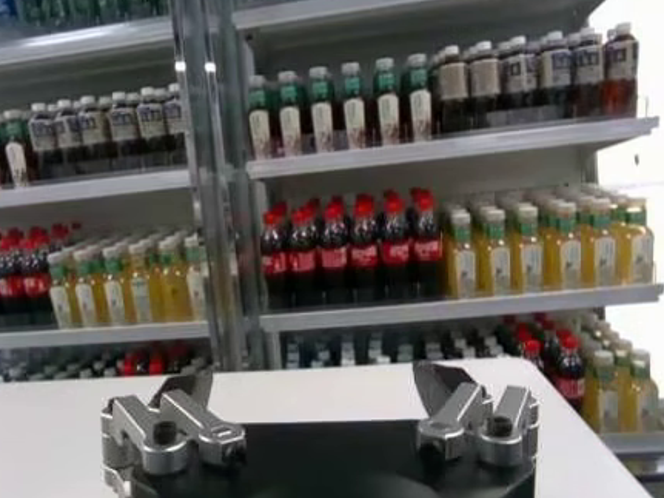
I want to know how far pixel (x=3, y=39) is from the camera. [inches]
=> 48.8
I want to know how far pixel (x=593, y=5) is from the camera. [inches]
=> 51.6
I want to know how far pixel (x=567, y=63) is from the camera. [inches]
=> 43.9
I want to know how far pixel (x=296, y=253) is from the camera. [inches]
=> 46.1
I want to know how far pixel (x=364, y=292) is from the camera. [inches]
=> 46.5
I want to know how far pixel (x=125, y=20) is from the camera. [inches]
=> 47.6
